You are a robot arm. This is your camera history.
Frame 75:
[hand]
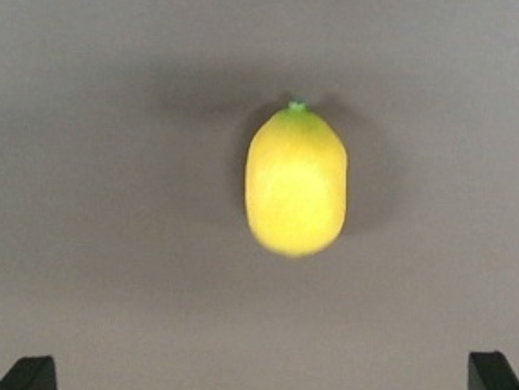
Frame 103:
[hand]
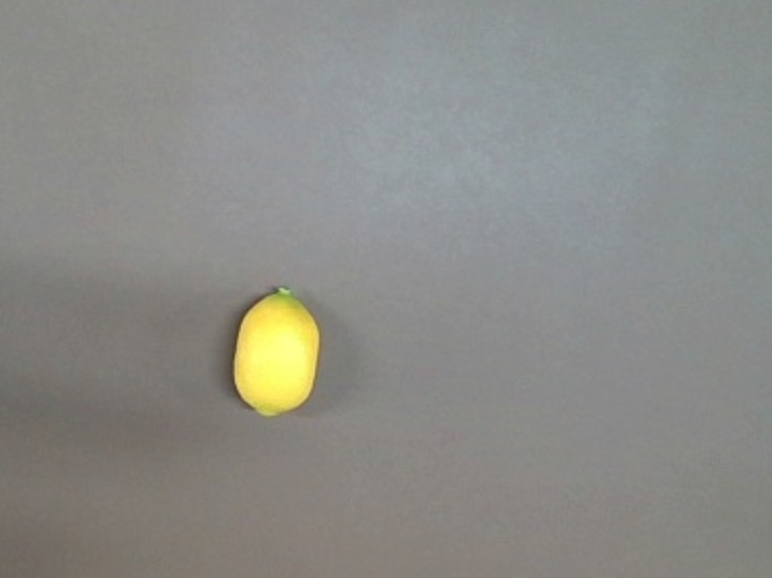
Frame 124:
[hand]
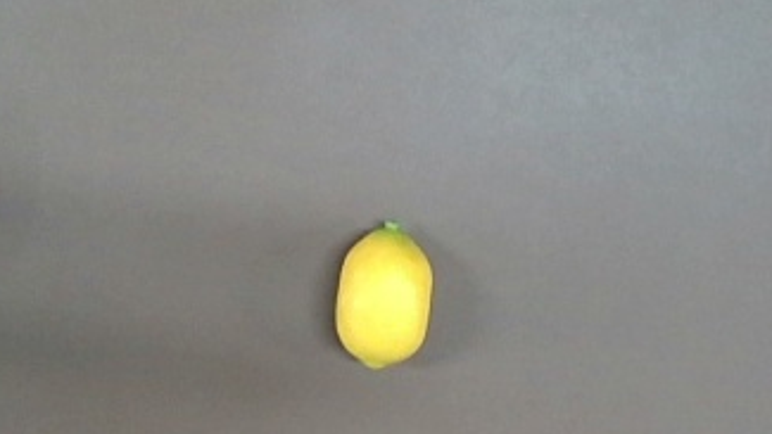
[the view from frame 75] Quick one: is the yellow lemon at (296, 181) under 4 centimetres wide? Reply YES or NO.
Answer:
NO.
